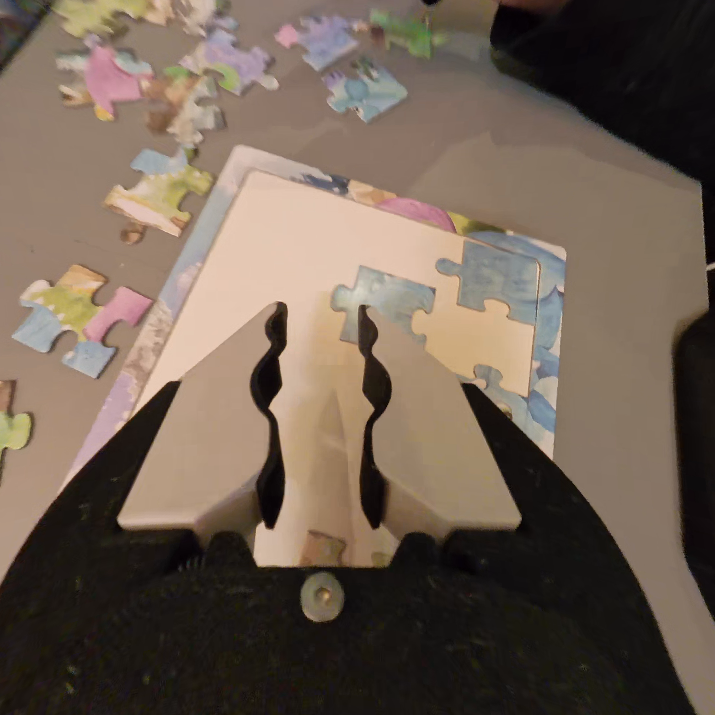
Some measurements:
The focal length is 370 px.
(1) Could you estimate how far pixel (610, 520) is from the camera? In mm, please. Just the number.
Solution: 194
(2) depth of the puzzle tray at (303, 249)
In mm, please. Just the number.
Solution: 207
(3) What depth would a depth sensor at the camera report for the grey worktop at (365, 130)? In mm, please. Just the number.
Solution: 242
